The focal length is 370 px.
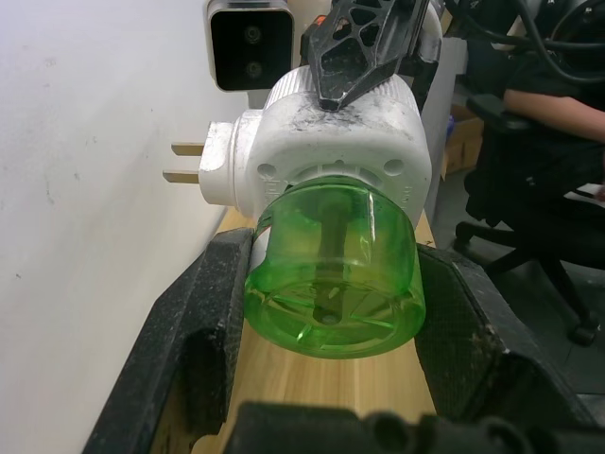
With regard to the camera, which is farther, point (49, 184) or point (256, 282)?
point (49, 184)

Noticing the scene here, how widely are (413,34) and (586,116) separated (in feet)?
3.04

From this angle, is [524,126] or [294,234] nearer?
[294,234]

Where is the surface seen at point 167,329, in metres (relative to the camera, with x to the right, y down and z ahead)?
(-0.022, 0.017, 0.062)

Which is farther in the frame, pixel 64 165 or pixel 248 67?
pixel 64 165

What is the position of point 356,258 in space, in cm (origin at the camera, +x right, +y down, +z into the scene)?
(1.1, 0.6, 7.3)

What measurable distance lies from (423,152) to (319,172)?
2.8 cm

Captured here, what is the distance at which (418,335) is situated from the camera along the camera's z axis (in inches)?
3.34

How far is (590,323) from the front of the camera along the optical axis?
0.99 metres

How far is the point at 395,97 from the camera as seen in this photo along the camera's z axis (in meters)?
0.10

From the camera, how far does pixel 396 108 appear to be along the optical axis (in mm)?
101

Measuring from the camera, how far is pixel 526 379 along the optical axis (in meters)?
0.06

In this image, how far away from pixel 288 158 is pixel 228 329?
5.1cm

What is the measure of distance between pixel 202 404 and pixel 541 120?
3.288 feet

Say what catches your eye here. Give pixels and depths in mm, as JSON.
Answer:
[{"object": "green bottle", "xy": [333, 284], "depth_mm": 73}]

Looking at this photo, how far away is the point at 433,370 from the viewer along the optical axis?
0.08 m

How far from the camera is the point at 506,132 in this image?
84.2cm

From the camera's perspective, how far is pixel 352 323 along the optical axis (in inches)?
3.18
